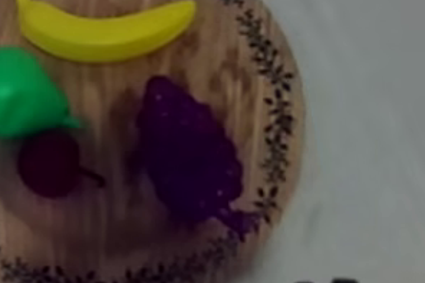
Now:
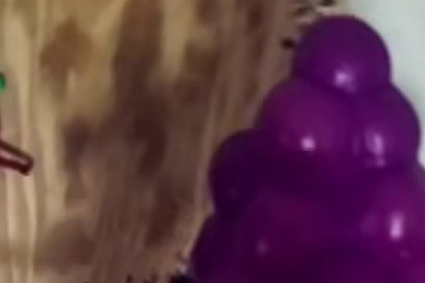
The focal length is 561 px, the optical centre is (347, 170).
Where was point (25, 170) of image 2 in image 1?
[101, 184]
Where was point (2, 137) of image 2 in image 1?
[81, 164]
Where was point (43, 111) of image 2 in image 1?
[112, 146]
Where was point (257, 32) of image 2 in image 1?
[249, 95]
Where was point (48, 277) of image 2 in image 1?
[115, 260]
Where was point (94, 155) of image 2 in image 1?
[147, 175]
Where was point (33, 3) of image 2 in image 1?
[102, 77]
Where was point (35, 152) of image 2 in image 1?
[106, 174]
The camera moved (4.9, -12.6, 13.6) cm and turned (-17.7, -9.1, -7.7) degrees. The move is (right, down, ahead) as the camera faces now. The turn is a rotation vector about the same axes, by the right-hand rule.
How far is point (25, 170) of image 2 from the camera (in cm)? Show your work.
Same point in image 1: (101, 184)
Lens distortion: too large to triangulate
Depth ≈ 24.3 cm
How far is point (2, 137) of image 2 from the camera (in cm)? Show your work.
Same point in image 1: (81, 164)
Lens distortion: too large to triangulate
Depth ≈ 23.9 cm
